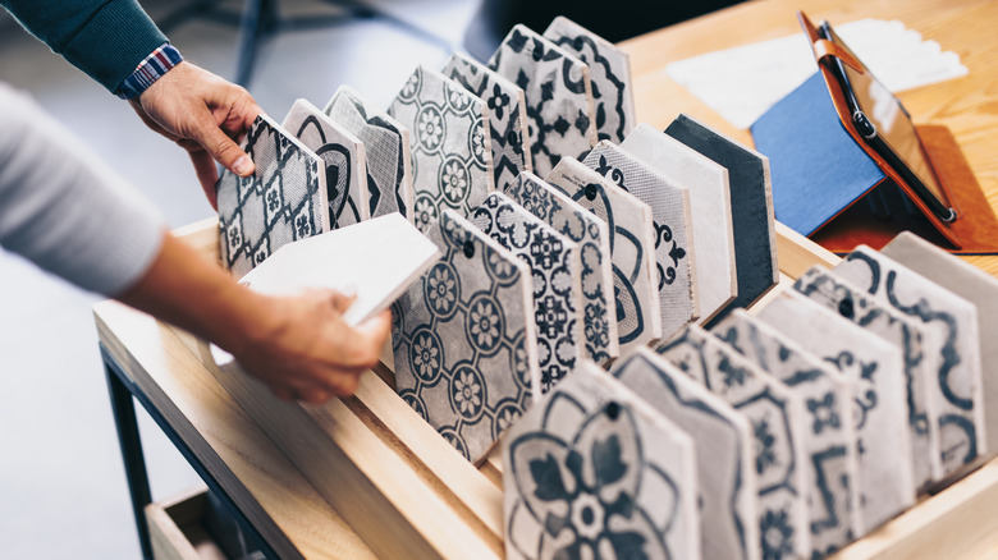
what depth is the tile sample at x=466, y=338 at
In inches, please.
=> About 41.7 inches.
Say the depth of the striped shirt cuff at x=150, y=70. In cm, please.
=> About 124.1 centimeters.
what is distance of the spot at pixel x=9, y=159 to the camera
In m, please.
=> About 0.847 meters.
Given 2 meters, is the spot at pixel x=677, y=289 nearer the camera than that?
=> Yes.
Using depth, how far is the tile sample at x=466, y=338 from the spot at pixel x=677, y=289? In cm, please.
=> About 17.7 centimeters.
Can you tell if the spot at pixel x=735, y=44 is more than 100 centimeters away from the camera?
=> Yes.
